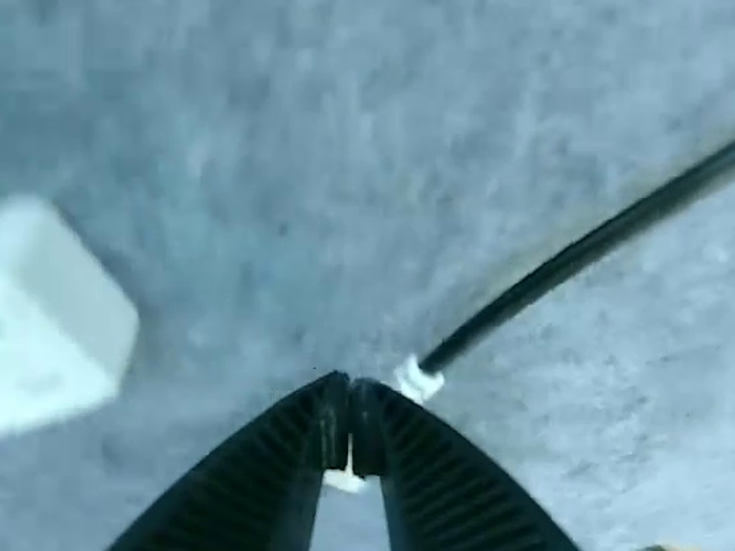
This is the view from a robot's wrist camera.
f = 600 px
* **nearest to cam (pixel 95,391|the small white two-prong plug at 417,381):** pixel 95,391
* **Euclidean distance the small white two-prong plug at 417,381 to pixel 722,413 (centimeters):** 9
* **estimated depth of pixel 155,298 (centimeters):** 12
